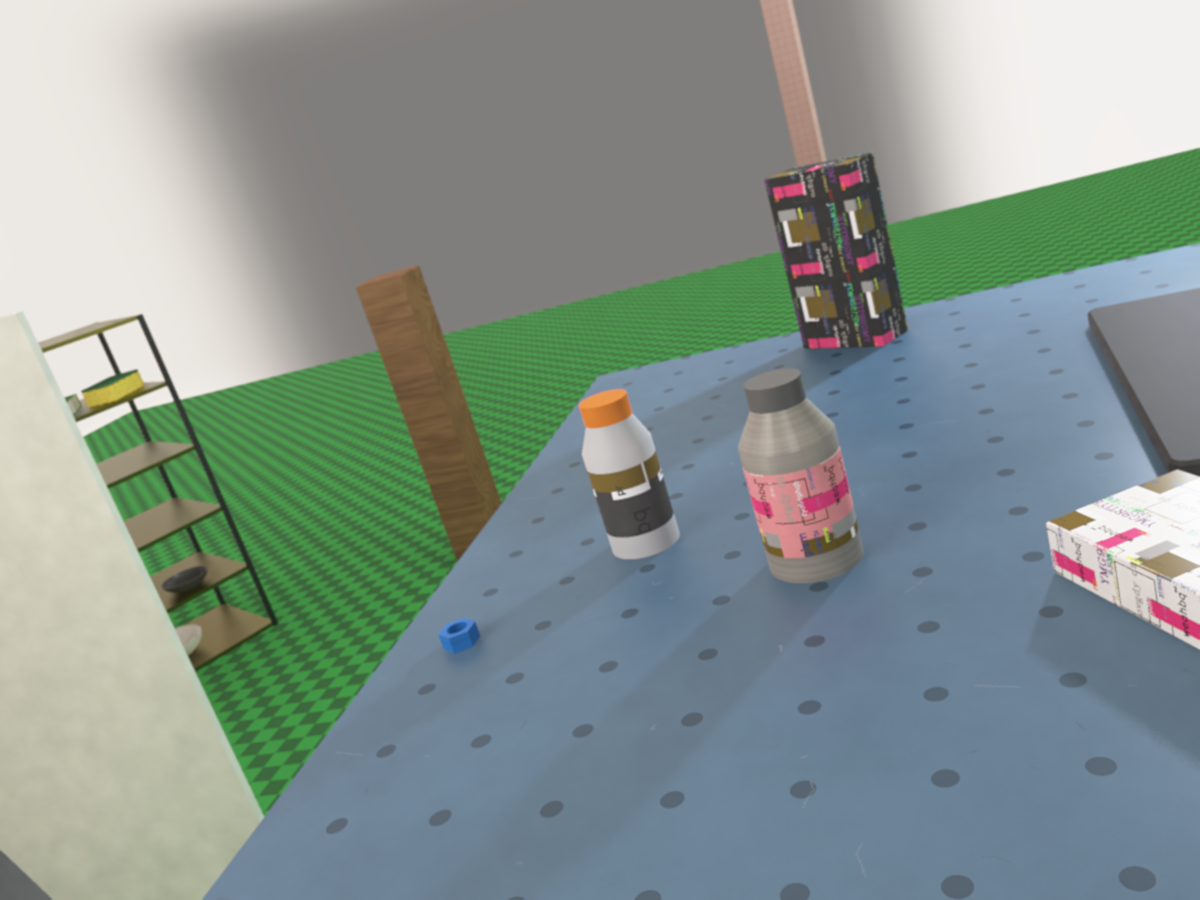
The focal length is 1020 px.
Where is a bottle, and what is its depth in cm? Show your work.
Pixel: (626, 477)
Edges: (601, 393), (649, 555)
Span in pixels = sqrt((649 - 601)^2 + (555 - 393)^2) = 169 px
Actual span: about 10.3 cm
Depth = focal length * actual span / span in pixels = 1020 * 10.3 / 169 = 62.2 cm
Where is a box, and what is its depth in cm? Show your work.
Pixel: (838, 253)
Edges: (818, 163), (854, 346)
Span in pixels = sqrt((854 - 818)^2 + (346 - 163)^2) = 187 px
Actual span: about 16.3 cm
Depth = focal length * actual span / span in pixels = 1020 * 16.3 / 187 = 88.9 cm
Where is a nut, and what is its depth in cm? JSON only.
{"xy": [459, 635], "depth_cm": 57.4}
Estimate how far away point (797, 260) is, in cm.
91.3
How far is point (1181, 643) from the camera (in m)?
0.403
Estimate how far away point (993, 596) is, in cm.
47.3
